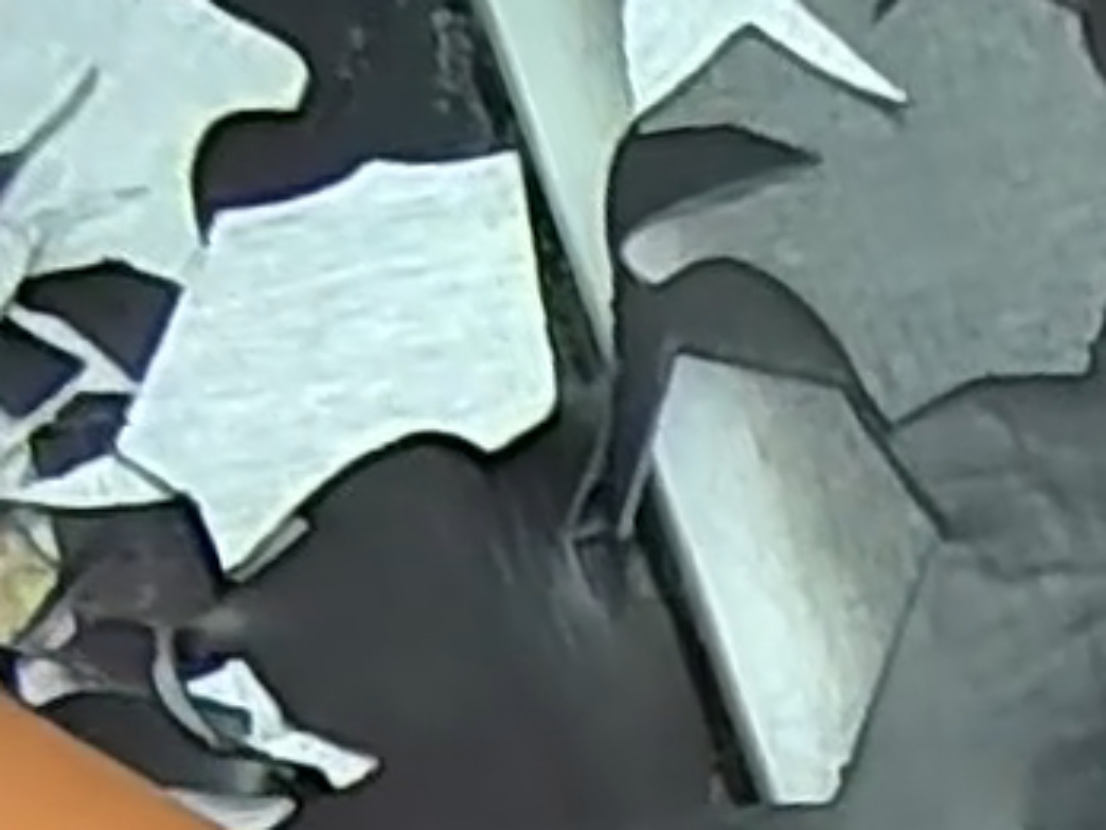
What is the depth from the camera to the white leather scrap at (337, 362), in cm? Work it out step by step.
Edge pixels: (116, 444), (536, 253)
Actual size parallel to the image plane ≈ 11.8 cm
Size in pixels = √((536 - 116)² + (444 - 253)²) = 461 px
Focal length ≈ 2220 px
Depth = focal length · actual size / size in pixels = 2220 · 11.8 / 461 = 56.8 cm
